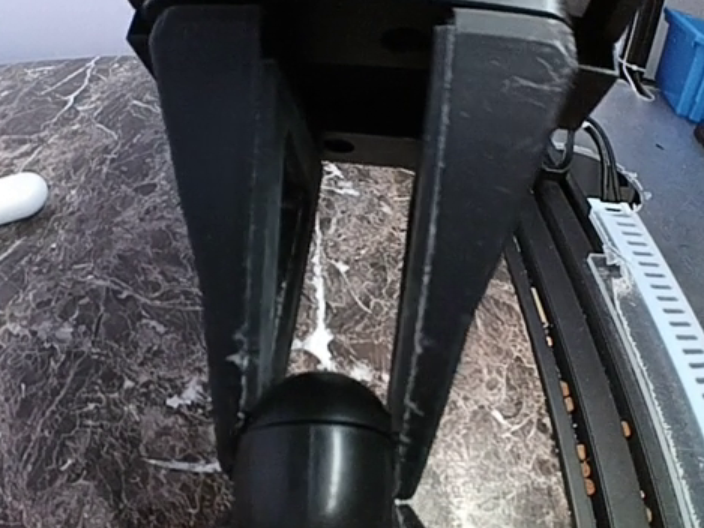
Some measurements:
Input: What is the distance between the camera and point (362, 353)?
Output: The camera is 24.8 centimeters from point (362, 353).
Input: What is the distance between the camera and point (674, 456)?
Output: The camera is 20.5 centimeters from point (674, 456).
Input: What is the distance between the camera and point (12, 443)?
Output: The camera is 18.5 centimeters from point (12, 443).
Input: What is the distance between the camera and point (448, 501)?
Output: The camera is 19.3 centimeters from point (448, 501).
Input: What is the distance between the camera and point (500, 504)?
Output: The camera is 19.3 centimeters from point (500, 504).
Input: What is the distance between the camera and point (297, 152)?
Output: The camera is 10.2 centimeters from point (297, 152).
